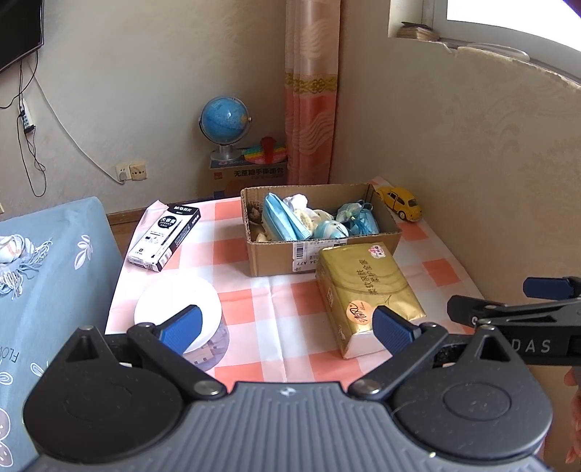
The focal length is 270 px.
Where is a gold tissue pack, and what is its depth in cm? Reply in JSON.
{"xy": [367, 294], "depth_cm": 29.3}
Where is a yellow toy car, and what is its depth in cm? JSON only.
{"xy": [399, 202], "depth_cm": 50.7}
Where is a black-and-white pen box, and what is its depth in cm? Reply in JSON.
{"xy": [163, 236], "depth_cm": 43.1}
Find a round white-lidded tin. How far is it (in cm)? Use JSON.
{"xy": [175, 293], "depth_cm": 28.2}
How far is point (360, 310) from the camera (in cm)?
27.7
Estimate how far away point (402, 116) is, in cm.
52.5
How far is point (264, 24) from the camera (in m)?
0.901
